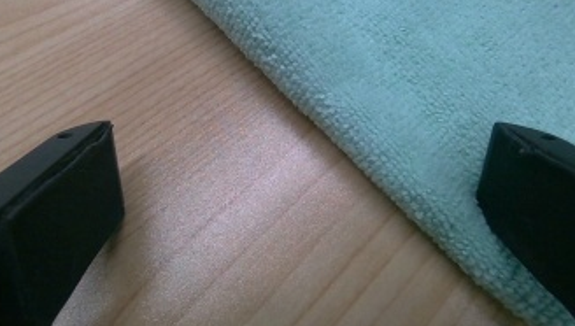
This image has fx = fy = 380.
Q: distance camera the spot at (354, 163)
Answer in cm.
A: The camera is 10.1 centimeters from the spot at (354, 163).
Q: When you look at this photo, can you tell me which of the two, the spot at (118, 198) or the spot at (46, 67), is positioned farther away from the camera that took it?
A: The spot at (46, 67) is the farther one.
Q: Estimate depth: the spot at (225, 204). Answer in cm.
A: 9.8 centimeters from the camera.
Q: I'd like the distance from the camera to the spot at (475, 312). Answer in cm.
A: Maybe 9.2 centimeters.
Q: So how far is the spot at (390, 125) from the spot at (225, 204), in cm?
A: Just about 4.6 centimeters.
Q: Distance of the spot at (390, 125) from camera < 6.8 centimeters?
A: No
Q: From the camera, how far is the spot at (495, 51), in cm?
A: 10.5 centimeters, roughly.
